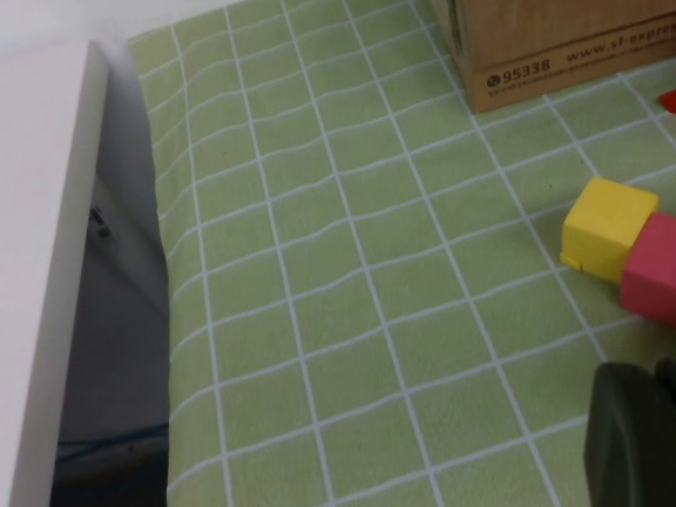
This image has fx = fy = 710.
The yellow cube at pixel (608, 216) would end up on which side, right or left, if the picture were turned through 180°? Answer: Left.
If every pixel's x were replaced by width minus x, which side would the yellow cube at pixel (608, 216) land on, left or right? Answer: Left.
